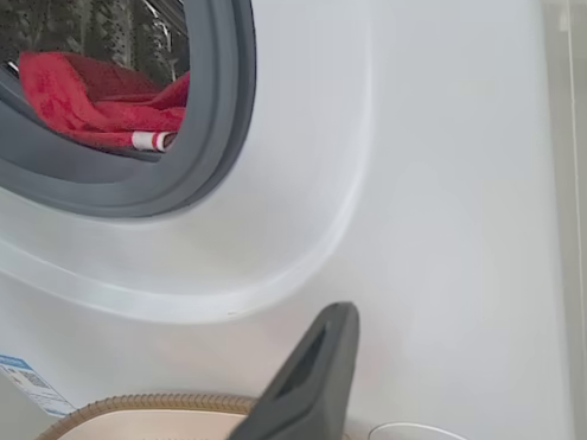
Which one's nearer, the point at [495, 280] or the point at [478, 46]?
=> the point at [478, 46]
distance from the point at [255, 270] to the point at [478, 46]? A rough figure will do.
=> 214 mm
How far back from the lens is the point at [251, 317]? A rough figure will do.
=> 378 mm
Estimate depth: the point at [131, 428]. A rough figure will do.
=> 502 mm
